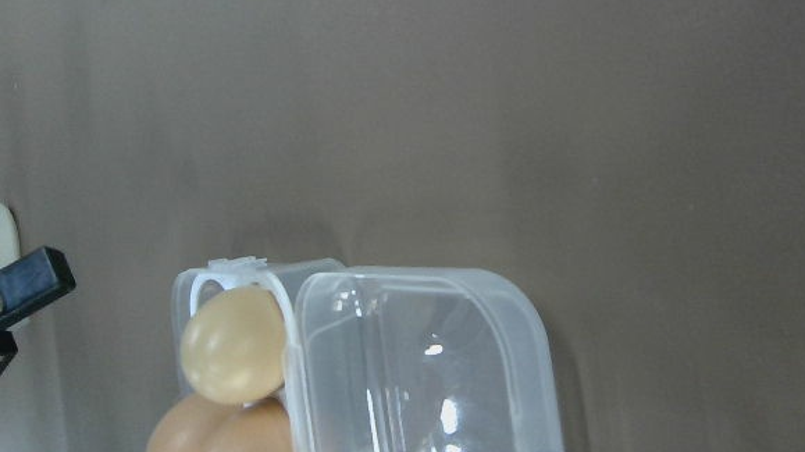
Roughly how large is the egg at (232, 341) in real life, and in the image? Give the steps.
Actual size ≈ 4.0 cm
Edge pixels: (232, 289), (232, 402)
Size in pixels = 402 - 289 = 113 px
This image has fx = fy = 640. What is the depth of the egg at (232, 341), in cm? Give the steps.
Distance from the camera = focal length · actual size / size in pixels = 640 · 4.0 / 113 = 22.7 cm
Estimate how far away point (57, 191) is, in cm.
56.6
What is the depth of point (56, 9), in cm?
53.7
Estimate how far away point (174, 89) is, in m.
0.378
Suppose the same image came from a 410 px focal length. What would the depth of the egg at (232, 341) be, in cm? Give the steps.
Distance from the camera = focal length · actual size / size in pixels = 410 · 4.0 / 113 = 14.5 cm
